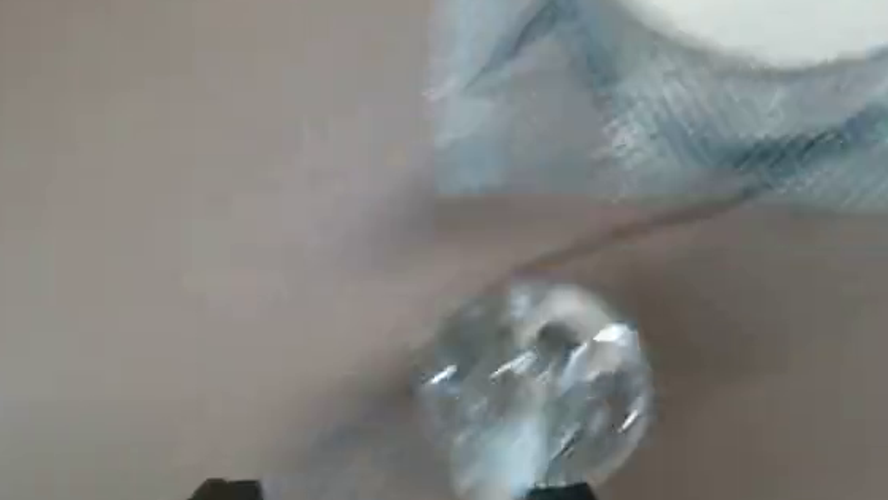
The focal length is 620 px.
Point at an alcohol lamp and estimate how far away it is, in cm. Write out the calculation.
Pixel: (538, 392)
Endpoints: (416, 381), (599, 483)
Size in pixels = √((599 - 416)² + (483 - 381)²) = 210 px
True size ≈ 9.1 cm
Distance from the camera = focal length · true size / size in pixels = 620 · 9.1 / 210 = 26.9 cm
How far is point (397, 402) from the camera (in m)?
0.269
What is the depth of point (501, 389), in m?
0.262
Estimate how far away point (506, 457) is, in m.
0.267
